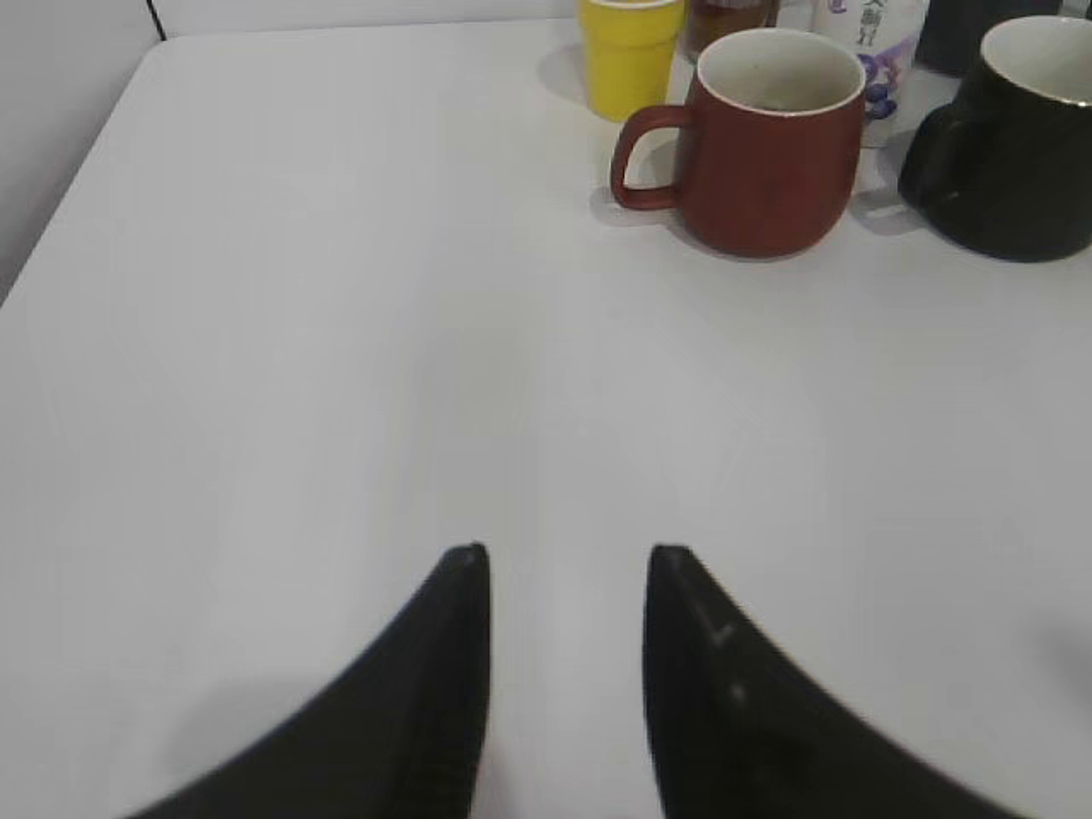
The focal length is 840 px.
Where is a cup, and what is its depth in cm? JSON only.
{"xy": [772, 118], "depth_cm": 36.0}
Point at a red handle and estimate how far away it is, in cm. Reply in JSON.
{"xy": [654, 118], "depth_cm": 39.7}
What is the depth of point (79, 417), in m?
0.365
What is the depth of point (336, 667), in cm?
28.6
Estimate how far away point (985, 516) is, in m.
0.319
